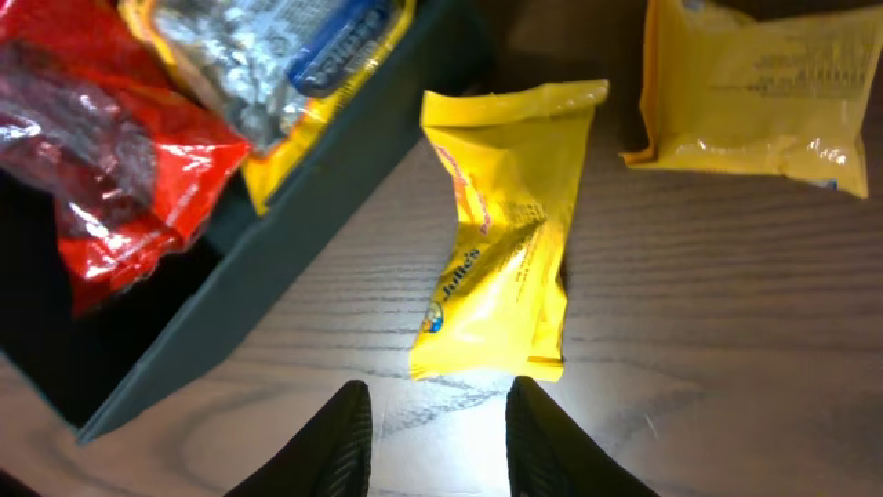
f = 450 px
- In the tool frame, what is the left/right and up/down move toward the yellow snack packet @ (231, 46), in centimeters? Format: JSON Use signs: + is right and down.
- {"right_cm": -7.9, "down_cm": -7.0}
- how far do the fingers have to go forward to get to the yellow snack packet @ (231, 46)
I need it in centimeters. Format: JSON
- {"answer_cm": 11.3}
